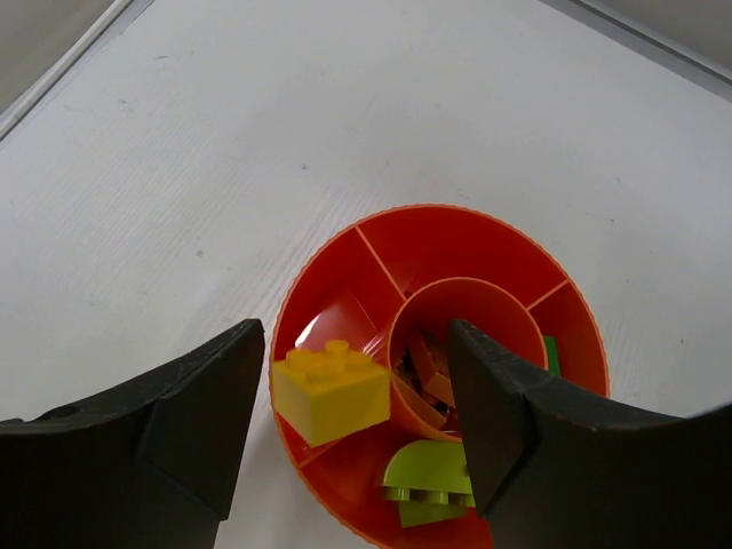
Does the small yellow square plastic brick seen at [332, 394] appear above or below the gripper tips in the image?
Below
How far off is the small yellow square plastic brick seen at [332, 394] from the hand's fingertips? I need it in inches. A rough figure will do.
1 inch
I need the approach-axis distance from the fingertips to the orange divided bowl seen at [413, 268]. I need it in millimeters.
84 millimeters
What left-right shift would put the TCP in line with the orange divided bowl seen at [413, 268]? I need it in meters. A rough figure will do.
Right: 0.03 meters
